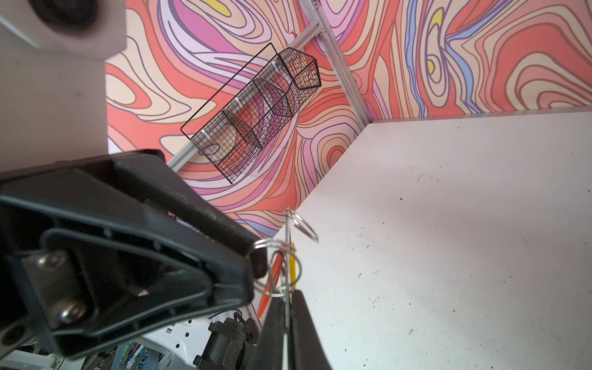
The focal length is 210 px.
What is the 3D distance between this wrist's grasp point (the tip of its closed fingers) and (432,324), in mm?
351

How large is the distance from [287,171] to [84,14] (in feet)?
2.223

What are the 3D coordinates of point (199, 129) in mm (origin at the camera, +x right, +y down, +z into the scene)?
(-242, -146, 588)

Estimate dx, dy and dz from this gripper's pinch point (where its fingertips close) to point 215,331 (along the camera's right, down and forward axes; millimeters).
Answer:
(-121, 193, 273)

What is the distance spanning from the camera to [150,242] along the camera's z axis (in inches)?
2.75

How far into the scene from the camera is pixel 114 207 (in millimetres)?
70

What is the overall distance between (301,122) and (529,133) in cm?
54.9

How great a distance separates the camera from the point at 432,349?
0.298 meters

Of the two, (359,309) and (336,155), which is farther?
(336,155)

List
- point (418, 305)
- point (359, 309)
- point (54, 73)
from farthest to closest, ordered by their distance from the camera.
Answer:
point (359, 309)
point (418, 305)
point (54, 73)

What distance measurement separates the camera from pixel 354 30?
0.641 metres

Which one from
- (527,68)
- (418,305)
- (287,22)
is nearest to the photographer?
(418,305)

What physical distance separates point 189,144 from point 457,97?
0.737 metres

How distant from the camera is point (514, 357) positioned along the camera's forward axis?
0.251 meters

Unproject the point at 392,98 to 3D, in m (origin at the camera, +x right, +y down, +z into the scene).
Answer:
(0.370, -0.276, 0.707)

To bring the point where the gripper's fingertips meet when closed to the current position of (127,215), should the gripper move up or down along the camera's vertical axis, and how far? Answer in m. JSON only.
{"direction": "up", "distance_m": 0.041}

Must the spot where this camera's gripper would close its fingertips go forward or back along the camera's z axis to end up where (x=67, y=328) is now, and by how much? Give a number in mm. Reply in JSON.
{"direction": "back", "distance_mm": 20}

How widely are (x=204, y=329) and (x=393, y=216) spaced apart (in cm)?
44.2

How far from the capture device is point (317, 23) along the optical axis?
26.43 inches

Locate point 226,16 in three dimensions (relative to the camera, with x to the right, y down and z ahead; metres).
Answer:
(-0.159, -0.434, 0.569)

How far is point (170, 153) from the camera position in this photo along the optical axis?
57.0 cm

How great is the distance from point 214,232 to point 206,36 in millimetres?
641

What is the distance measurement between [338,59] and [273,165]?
0.418 m

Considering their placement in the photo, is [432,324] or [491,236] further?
[491,236]

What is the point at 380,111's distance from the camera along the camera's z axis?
78.2cm

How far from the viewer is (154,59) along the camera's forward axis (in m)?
0.517

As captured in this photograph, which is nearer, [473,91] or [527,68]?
[527,68]
